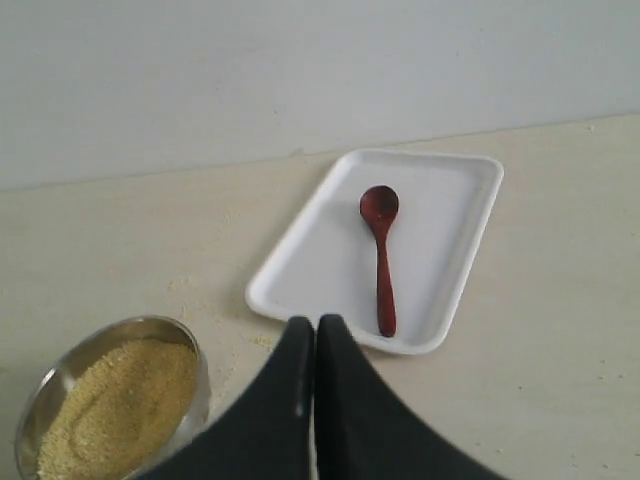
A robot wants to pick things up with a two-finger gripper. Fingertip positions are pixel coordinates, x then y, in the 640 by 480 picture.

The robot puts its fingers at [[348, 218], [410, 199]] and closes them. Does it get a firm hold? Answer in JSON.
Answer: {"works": true}

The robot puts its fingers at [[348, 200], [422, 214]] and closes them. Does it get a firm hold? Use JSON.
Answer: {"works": true}

